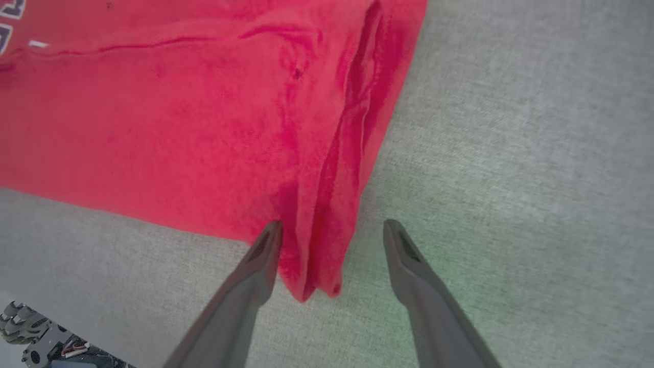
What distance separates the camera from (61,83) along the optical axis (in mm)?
131

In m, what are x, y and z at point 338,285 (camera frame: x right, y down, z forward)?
(0.005, 0.047, 0.115)

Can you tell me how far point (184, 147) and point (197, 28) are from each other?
2.19 inches

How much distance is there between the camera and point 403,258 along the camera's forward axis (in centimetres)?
8.3

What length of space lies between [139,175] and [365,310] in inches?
5.13

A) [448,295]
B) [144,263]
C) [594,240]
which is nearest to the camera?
[448,295]

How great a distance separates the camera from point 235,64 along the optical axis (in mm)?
114

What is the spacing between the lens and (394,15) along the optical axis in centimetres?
10.2

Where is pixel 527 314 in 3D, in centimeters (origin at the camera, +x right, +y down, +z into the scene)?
(8.4, 5.4, 10.1)

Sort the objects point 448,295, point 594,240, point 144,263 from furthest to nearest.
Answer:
point 144,263 > point 594,240 > point 448,295

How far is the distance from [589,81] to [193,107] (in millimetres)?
174

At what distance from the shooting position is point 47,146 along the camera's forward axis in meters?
0.14

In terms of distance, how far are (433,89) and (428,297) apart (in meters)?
0.08

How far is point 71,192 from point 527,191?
23.1 centimetres

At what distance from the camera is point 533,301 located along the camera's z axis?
0.331 feet

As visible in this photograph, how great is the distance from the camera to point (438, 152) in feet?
0.35

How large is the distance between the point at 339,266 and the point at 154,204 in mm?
99

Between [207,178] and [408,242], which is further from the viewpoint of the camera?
[207,178]

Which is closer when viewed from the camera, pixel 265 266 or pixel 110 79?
pixel 265 266

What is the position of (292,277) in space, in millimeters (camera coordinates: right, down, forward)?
(-16, 43, 115)

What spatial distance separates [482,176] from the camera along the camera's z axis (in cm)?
10.3

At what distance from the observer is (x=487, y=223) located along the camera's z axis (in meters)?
0.10

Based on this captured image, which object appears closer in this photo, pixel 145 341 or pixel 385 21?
pixel 385 21
